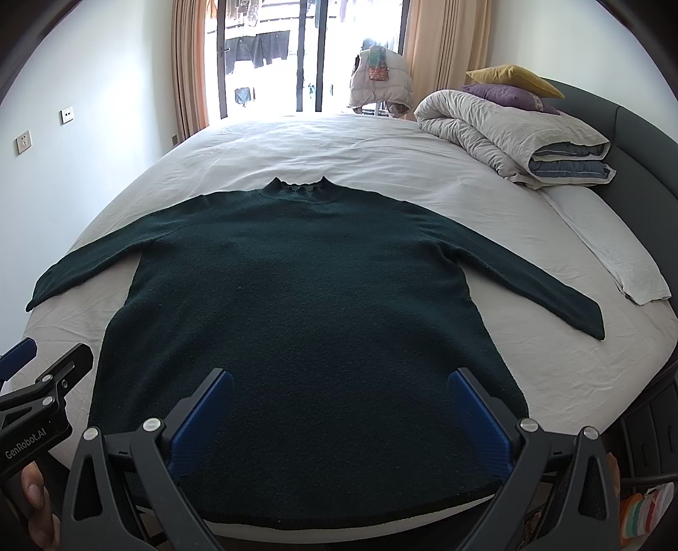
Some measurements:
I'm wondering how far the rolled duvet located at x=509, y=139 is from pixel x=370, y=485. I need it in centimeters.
Estimated: 114 centimeters.

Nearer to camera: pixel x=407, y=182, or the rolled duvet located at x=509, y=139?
Pixel x=407, y=182, by the look of it.

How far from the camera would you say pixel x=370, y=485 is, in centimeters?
18 centimeters.

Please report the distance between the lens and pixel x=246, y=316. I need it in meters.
Estimated at 0.29 meters.

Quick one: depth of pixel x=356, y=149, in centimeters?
77 centimeters from the camera.

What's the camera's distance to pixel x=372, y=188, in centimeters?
Maybe 56 centimeters.

